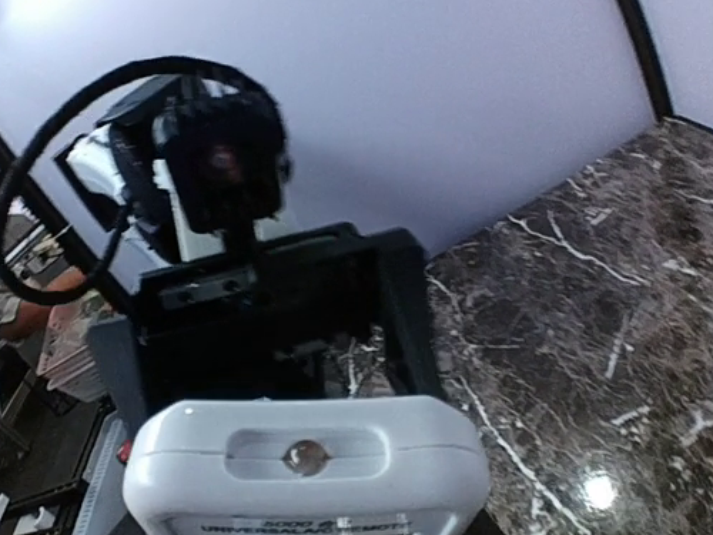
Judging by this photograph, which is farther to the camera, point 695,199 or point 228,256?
point 695,199

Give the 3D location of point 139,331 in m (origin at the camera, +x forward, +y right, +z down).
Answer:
(0.183, -0.087, 0.027)

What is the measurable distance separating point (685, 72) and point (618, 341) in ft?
1.64

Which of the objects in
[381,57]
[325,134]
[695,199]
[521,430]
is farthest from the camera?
[325,134]

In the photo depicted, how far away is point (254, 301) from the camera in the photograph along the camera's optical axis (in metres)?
0.20

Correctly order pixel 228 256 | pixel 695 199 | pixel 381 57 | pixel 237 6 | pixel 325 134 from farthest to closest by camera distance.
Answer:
pixel 325 134
pixel 381 57
pixel 237 6
pixel 695 199
pixel 228 256

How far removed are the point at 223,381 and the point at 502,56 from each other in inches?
25.93

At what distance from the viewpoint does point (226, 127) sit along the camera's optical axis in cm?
13.9

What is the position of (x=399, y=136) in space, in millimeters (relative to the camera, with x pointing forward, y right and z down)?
(715, 67, -196)

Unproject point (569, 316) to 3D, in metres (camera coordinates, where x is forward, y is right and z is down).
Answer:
(0.534, 0.249, 0.057)

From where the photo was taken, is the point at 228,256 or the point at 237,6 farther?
the point at 237,6

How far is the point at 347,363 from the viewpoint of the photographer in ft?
2.25

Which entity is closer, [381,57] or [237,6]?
[237,6]

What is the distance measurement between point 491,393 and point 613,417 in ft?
0.47

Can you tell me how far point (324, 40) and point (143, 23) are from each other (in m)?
0.27

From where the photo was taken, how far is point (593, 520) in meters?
0.07

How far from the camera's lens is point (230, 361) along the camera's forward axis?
0.686 feet

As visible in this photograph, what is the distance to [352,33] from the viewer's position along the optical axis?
63.8cm

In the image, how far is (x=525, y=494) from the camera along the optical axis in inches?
3.71

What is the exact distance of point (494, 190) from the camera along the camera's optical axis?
2.524ft

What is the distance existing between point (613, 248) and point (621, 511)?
584 millimetres

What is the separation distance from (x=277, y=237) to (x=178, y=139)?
98mm

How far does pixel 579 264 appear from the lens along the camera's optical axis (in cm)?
58.6
